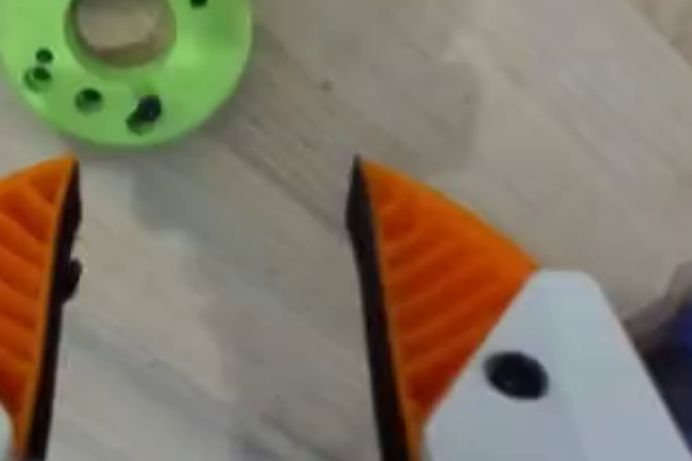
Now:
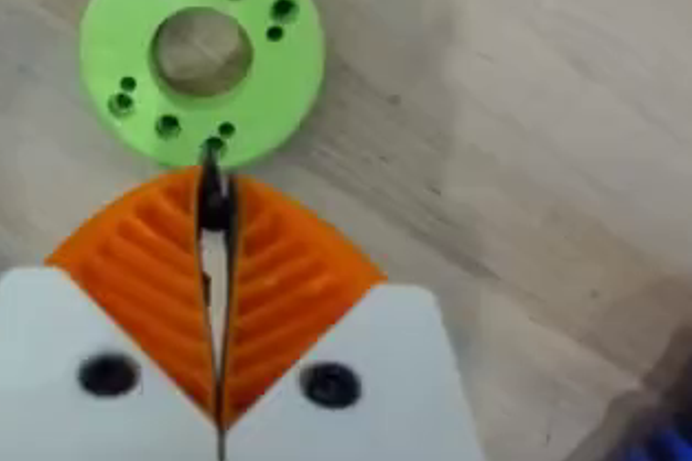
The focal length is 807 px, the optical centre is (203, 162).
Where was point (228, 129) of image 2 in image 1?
[151, 102]
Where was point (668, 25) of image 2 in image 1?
[604, 45]
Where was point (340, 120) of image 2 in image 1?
[266, 101]
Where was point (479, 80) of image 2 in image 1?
[412, 77]
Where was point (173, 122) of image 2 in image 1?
[89, 94]
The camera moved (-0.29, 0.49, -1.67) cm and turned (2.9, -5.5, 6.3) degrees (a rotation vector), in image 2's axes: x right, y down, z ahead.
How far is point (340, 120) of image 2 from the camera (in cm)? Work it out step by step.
In image 1: (266, 101)
Lens distortion: small
With the camera's turn undone = (266, 101) rotated by (-2.9, 5.5, -6.3) degrees = (339, 131)
Parallax in y = 131 - 120 = 11 px
Pixels from centre = 131 - 162 = -31 px
Depth = (focal length * move down - pixels from centre * move ahead) / parallax = (807 * 0.49 - (-31) * (-1.67)) / 11 = (395.43 - 51.77) / 11 = 343.66 / 11 = 31.2 cm
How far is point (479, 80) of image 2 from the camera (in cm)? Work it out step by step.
In image 1: (412, 77)
Lens distortion: small
With the camera's turn undone = (412, 77) rotated by (-2.9, 5.5, -6.3) degrees = (487, 89)
Parallax in y = 89 - 80 = 9 px, too small to triangulate
Estimated depth ~ 31.4 cm
